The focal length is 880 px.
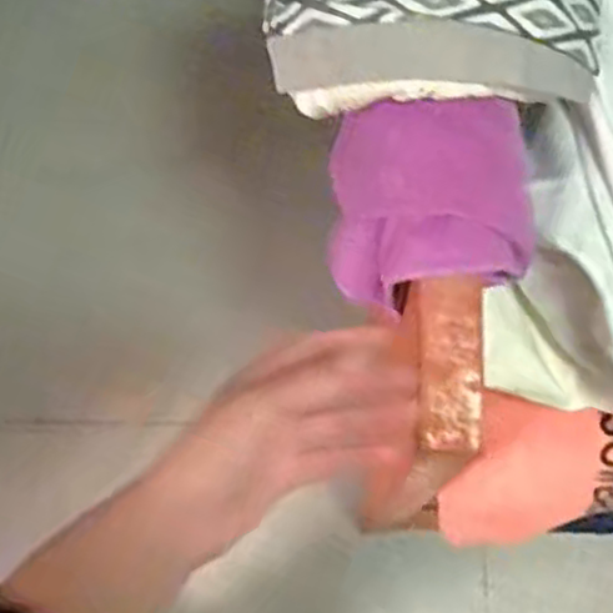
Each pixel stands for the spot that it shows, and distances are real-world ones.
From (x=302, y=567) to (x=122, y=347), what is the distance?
2.448 ft

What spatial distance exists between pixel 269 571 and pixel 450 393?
0.810 m

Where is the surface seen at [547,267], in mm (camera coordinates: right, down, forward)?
(177, -29, 635)

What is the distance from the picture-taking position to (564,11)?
511 mm

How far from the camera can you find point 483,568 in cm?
132.6

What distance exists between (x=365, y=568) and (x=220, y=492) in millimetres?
937

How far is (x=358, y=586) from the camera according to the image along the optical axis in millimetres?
1314

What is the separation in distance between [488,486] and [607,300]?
0.257 meters

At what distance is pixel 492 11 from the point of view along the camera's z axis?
50.6cm

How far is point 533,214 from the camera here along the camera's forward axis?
0.577m

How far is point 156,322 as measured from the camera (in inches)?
74.73

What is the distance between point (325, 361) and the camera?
0.453 meters

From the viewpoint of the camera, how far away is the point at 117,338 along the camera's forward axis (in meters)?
1.882

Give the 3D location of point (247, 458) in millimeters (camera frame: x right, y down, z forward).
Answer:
(-27, 73, 439)

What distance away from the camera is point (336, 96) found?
0.552m

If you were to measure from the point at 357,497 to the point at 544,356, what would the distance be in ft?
2.327

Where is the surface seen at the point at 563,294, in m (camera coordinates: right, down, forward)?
(0.190, -0.010, 0.638)
